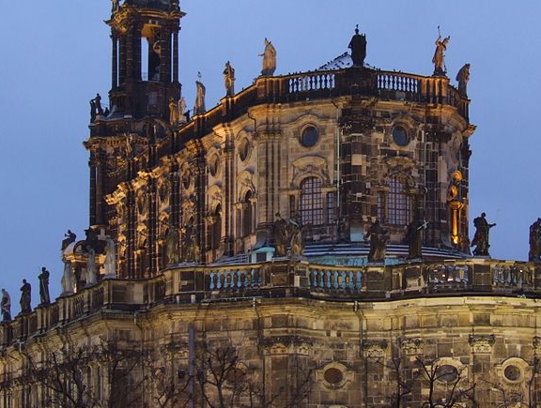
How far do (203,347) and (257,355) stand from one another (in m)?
2.32

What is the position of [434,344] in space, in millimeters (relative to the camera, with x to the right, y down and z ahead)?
(6561, 5640, 77218)

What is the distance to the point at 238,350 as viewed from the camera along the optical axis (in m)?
78.7

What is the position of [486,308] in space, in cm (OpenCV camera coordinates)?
(860, 414, 7664)

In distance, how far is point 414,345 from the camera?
7741 centimetres

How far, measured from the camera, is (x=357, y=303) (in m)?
78.3

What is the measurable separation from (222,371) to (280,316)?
1240 centimetres

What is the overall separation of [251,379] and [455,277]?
9190 millimetres

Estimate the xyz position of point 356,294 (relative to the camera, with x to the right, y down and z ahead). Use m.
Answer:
(3.52, 3.73, 78.90)

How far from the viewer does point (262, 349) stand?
256ft

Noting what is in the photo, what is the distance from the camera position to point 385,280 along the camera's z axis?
3099 inches

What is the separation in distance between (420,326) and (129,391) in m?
11.9

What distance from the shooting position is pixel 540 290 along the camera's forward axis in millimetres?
77936

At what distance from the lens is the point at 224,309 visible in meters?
78.9

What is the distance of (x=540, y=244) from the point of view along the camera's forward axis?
3102 inches

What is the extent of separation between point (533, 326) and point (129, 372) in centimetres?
1630

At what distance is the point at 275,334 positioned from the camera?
7780 centimetres

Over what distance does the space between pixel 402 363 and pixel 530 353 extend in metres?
5.11
